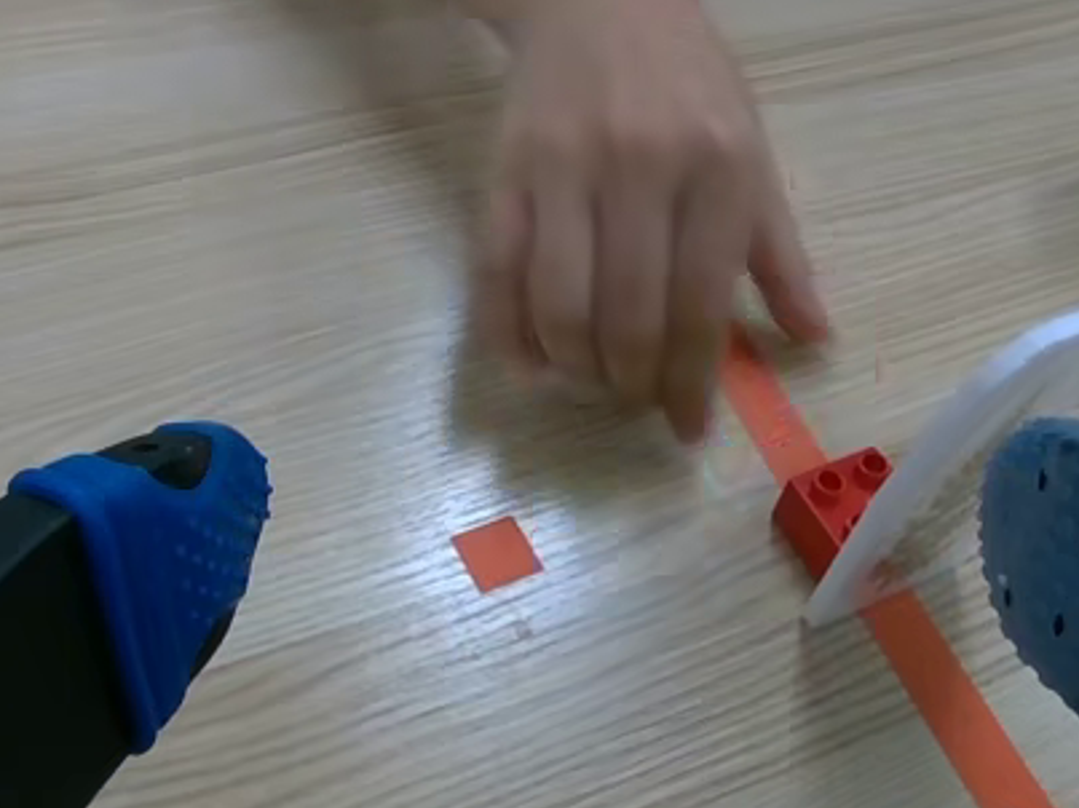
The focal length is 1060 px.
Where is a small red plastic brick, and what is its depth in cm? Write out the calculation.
Pixel: (820, 504)
Edges: (793, 548), (856, 452)
Span in the image = √((856 - 793)² + (548 - 452)²) = 115 px
True span ≈ 3.4 cm
Distance = focal length · true span / span in the image = 1060 · 3.4 / 115 = 31.3 cm
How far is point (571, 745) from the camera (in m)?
0.27
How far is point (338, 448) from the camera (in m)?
0.31
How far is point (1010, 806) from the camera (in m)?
0.28
